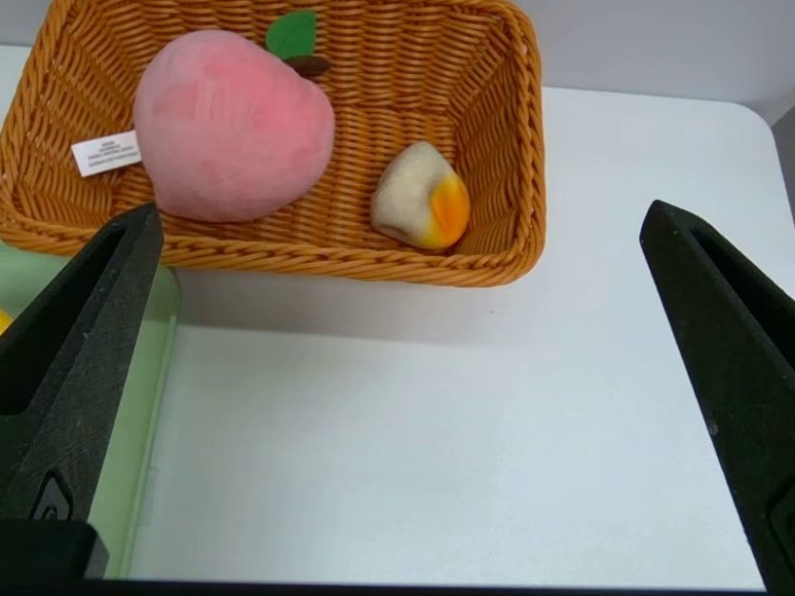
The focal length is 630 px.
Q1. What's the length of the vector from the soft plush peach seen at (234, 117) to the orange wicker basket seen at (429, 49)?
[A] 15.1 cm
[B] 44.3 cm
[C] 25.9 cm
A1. A

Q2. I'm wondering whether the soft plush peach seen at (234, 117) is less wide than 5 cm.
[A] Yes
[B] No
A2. B

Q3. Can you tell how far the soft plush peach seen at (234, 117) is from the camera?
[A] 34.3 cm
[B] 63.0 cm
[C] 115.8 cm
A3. A

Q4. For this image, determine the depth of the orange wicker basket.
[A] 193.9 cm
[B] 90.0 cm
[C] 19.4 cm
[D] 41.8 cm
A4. D

